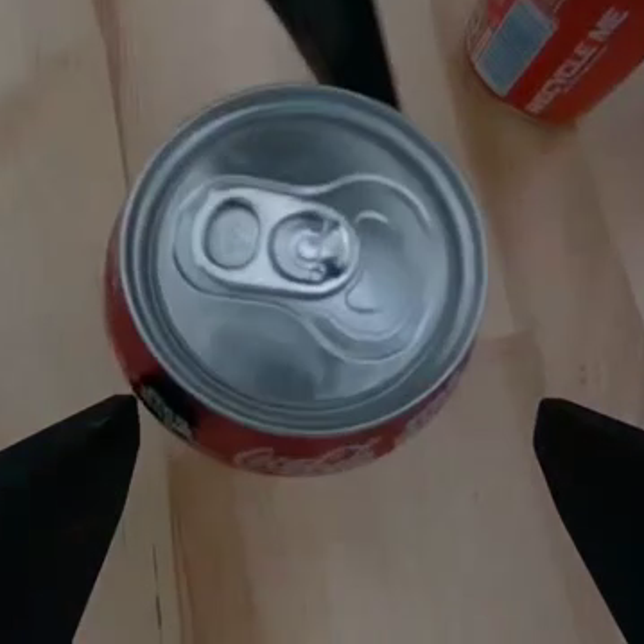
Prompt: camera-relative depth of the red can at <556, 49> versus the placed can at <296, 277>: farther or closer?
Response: farther

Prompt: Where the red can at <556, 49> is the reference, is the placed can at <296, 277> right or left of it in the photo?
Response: left

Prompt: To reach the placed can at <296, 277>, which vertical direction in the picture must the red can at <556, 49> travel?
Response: down

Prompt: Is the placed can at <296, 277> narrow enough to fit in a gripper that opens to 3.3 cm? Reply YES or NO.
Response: NO

